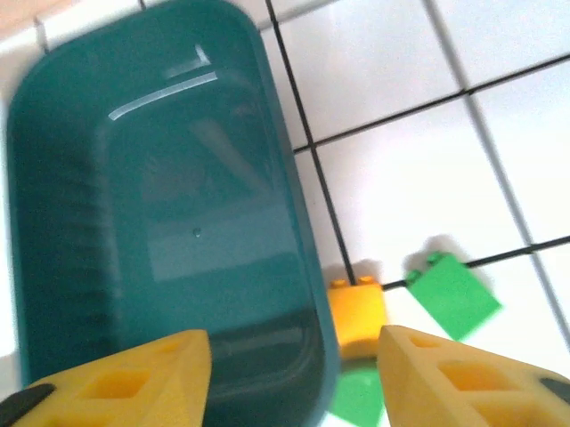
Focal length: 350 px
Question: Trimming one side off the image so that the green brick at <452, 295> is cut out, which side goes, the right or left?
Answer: right

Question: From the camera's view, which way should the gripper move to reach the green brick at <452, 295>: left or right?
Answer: right

